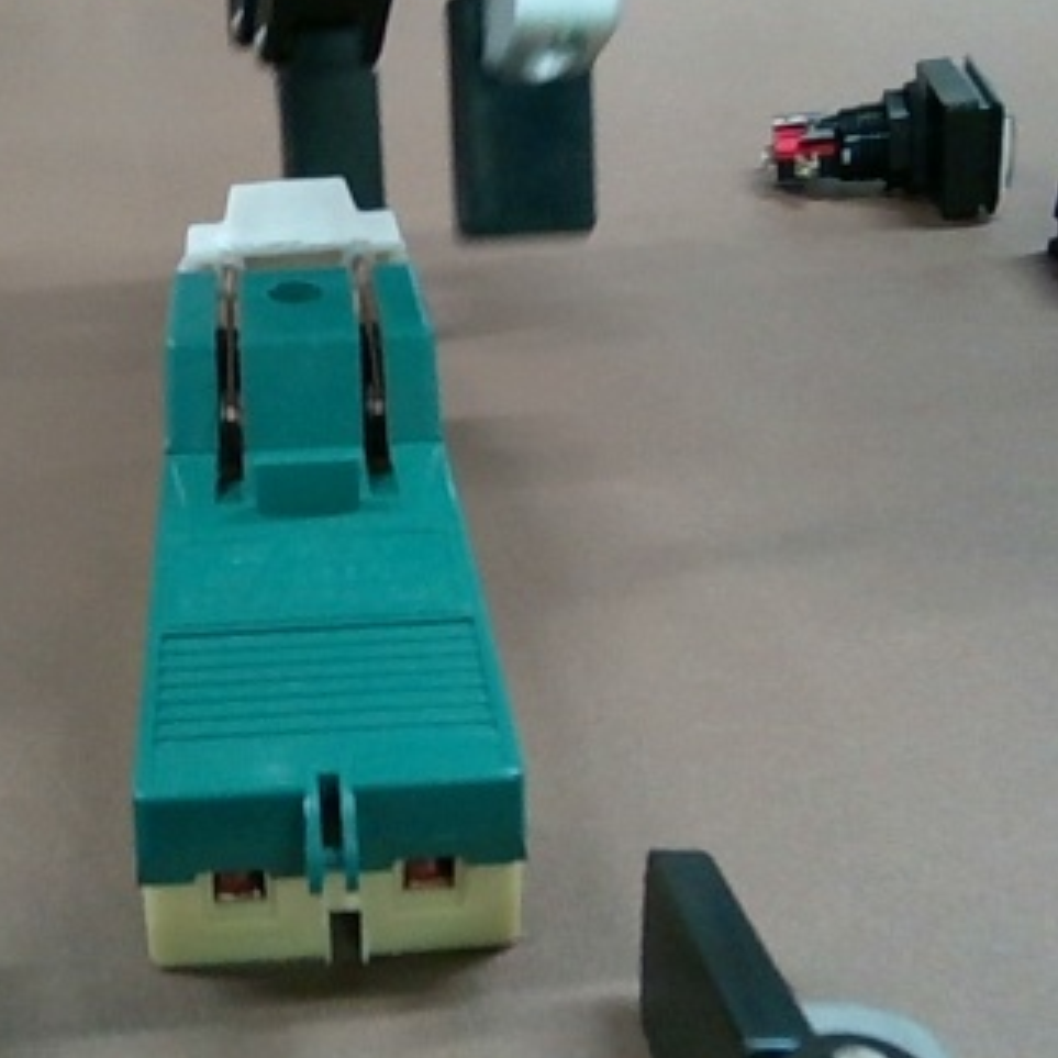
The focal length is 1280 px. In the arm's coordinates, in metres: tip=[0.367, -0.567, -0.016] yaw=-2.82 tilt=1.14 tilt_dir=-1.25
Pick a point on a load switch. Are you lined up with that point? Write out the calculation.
Load switch: at (318, 631)
Going straight down, the gripper lands at: (263, 925)
Error right in the picture ≈ 0.008 m
Error up in the picture ≈ 0.014 m
Picture right, in the arm's axes = (cos(yaw), sin(yaw)) = (cos(-2.82), sin(-2.82)) = (-0.949, -0.316)
Picture up, in the arm's axes = (-sin(yaw), cos(yaw)) = (0.316, -0.949)
Move = error right × picture right + error up × picture up = 0.008 × (-0.949, -0.316) + 0.014 × (0.316, -0.949) = (-0.003, -0.016) m
Goal = tip + move = (0.367, -0.567) + (-0.003, -0.016) = (0.364, -0.583) m
Distance to move = √((-0.003)² + (-0.016)²) = 0.016 m
Lined up (within 0.02 m)? 0.016 < 0.02, so yes
